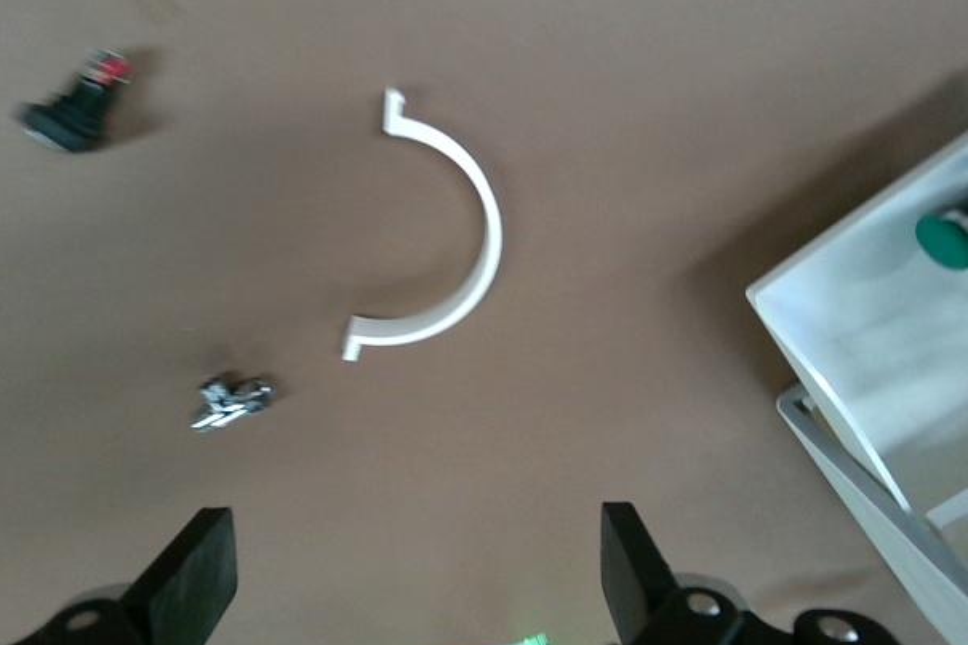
1. Please give the three-axis offset from the jaws to the green button. In meters, please. Count right and down and forward as positive.
0.317, -0.071, 0.236
